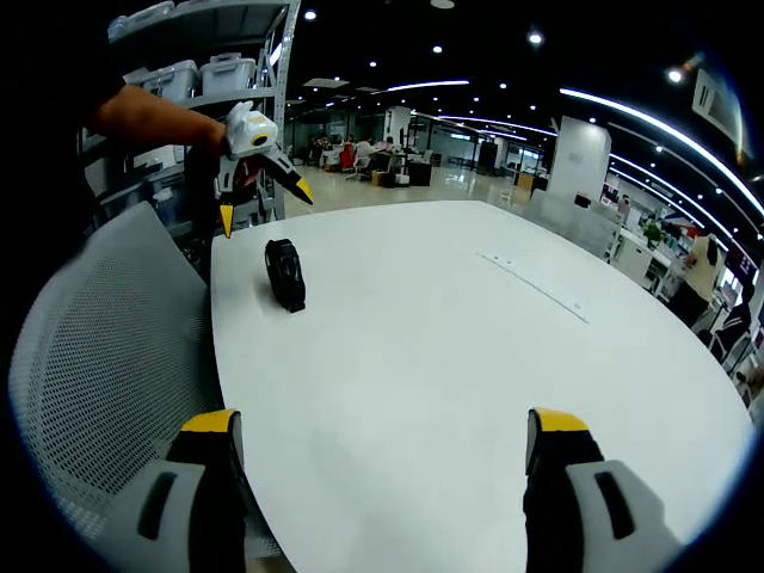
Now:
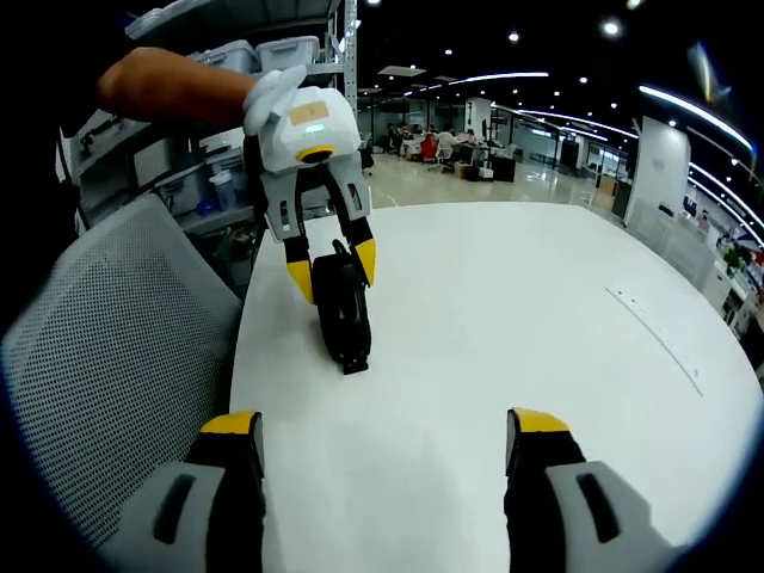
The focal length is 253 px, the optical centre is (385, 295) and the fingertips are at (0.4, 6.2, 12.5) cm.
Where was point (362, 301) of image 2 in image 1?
[298, 265]
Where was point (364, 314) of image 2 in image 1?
[301, 278]
